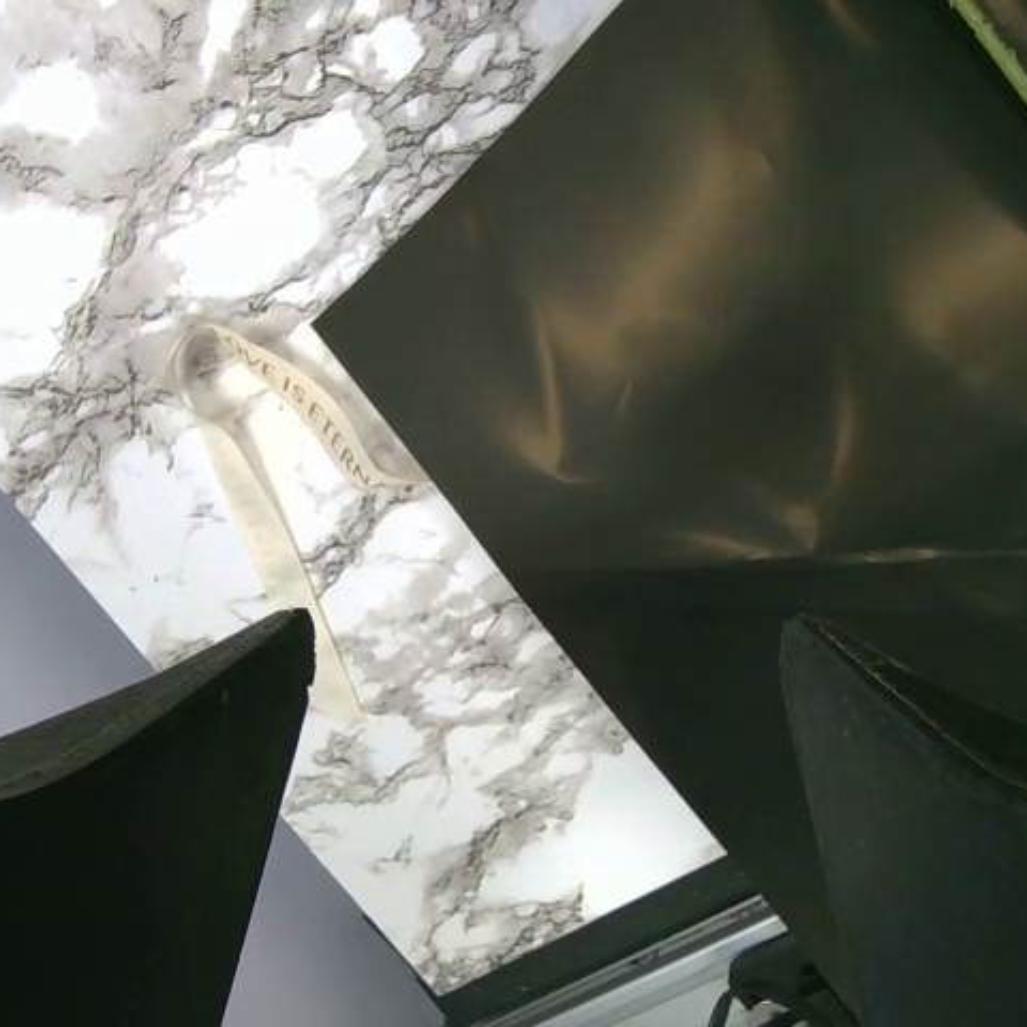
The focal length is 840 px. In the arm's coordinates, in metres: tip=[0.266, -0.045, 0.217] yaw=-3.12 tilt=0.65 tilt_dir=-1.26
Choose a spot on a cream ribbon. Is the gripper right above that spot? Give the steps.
Cream ribbon: at (238, 465)
Going straight down, the gripper lands at: (662, 458)
Error right in the image ≈ -0.197 m
Error up in the image ≈ -0.013 m
Image right, in the arm's axes = (cos(yaw), sin(yaw)) = (cos(-3.12), sin(-3.12)) = (-1.000, -0.022)
Image up, in the arm's axes = (-sin(yaw), cos(yaw)) = (0.022, -1.000)
Move = error right × image right + error up × image up = -0.197 × (-1.000, -0.022) + (-0.013) × (0.022, -1.000) = (0.197, 0.017) m
Goal = tip + move = (0.266, -0.045) + (0.197, 0.017) = (0.463, -0.028) m
Length of the move = √(0.197² + 0.017²) = 0.198 m
Lined up (within 0.02 m)? 0.198 ≥ 0.02, so no
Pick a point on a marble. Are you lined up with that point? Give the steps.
Marble: at (118, 172)
Going straight down, the gripper lands at: (662, 458)
Error right in the image ≈ -0.240 m
Error up in the image ≈ 0.114 m
Image right, in the arm's axes = (cos(yaw), sin(yaw)) = (cos(-3.12), sin(-3.12)) = (-1.000, -0.022)
Image up, in the arm's axes = (-sin(yaw), cos(yaw)) = (0.022, -1.000)
Move = error right × image right + error up × image up = -0.240 × (-1.000, -0.022) + 0.114 × (0.022, -1.000) = (0.243, -0.109) m
Goal = tip + move = (0.266, -0.045) + (0.243, -0.109) = (0.509, -0.154) m
Length of the move = √(0.243² + (-0.109)²) = 0.266 m
Lined up (within 0.02 m)? 0.266 ≥ 0.02, so no
